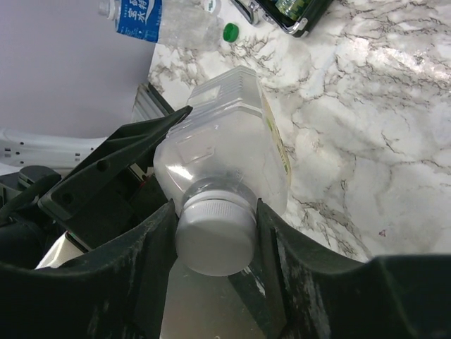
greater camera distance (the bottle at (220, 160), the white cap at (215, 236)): bottle
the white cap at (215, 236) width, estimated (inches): 1.4
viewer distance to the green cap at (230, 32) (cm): 47.8
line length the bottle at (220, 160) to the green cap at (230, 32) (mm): 399
